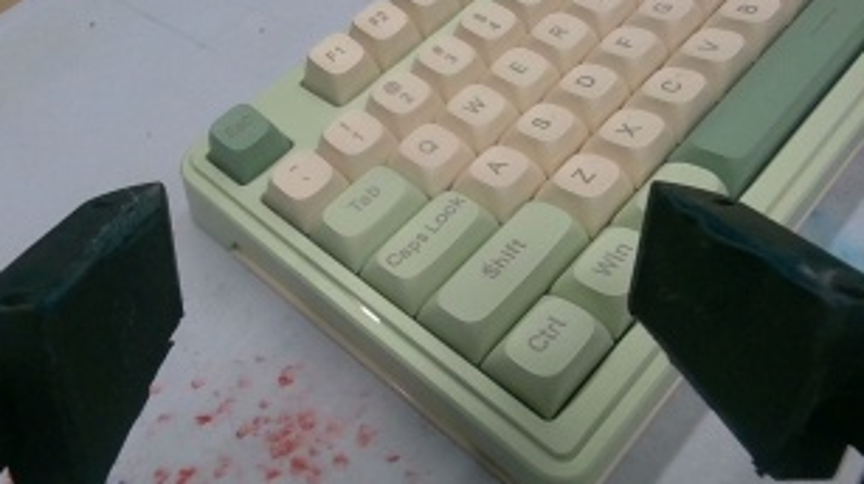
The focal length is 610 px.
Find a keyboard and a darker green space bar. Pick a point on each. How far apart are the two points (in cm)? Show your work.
Keyboard: at (592, 57), depth ≈ 17.1 cm
Darker green space bar: at (733, 142), depth ≈ 14.3 cm
Difference in the image plane ≈ 3.7 cm
Depth difference = 17.1 - 14.3 = 2.8 cm
Straight-line distance = √(difference in the image plane² + depth difference²) = √(3.7² + 2.8²) = 4.6 cm
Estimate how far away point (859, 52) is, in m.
0.161
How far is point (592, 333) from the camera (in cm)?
12.3
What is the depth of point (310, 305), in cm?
16.3
